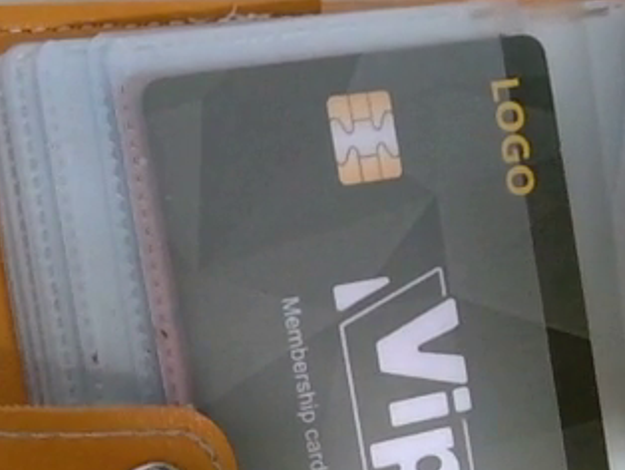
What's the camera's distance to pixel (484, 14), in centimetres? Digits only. 11.1
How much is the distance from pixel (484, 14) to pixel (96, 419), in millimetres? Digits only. 74
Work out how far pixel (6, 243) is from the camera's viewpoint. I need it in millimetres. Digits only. 87
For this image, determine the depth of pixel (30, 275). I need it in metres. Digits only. 0.087
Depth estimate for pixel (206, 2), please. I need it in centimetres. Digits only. 11.0
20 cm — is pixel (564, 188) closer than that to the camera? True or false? true
